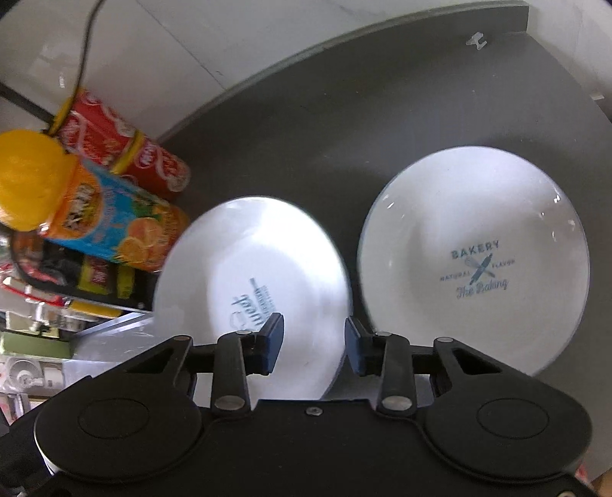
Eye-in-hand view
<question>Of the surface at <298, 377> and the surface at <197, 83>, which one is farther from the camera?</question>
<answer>surface at <197, 83></answer>
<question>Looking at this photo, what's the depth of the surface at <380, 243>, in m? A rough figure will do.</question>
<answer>0.20</answer>
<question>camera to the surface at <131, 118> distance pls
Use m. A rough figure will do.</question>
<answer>0.28</answer>
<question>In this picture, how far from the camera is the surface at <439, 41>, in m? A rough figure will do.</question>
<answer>0.25</answer>
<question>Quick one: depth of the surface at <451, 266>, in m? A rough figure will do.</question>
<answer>0.20</answer>
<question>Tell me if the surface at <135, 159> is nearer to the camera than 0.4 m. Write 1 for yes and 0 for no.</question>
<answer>1</answer>
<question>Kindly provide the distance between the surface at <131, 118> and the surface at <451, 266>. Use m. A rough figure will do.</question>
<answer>0.39</answer>
